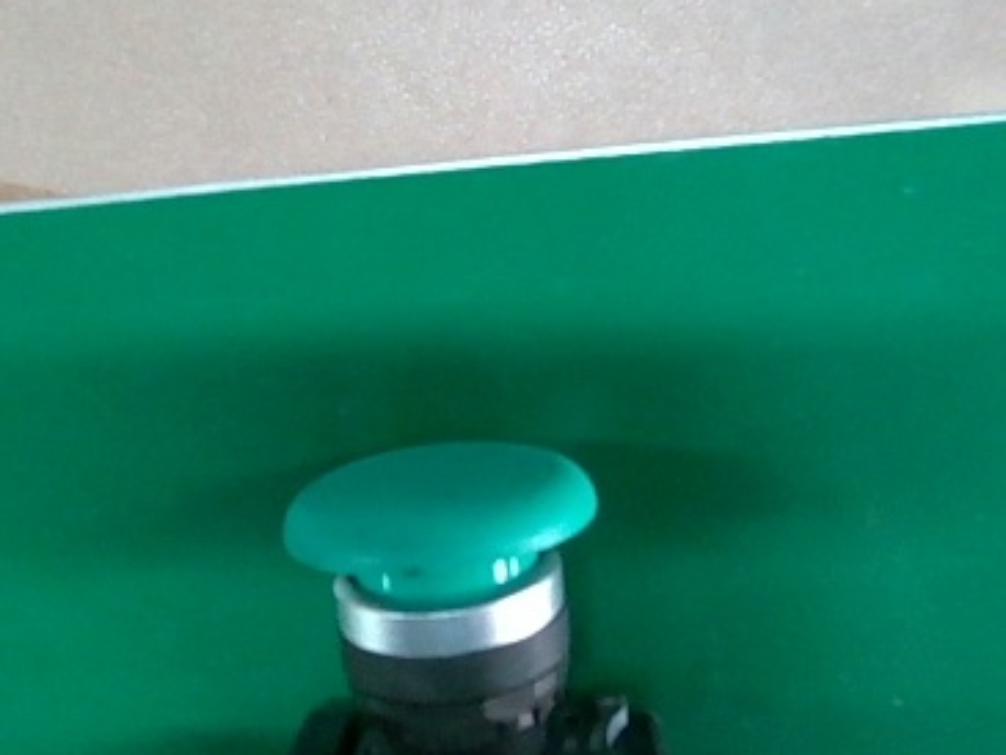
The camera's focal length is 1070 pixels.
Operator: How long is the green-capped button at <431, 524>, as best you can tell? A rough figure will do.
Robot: 38 mm
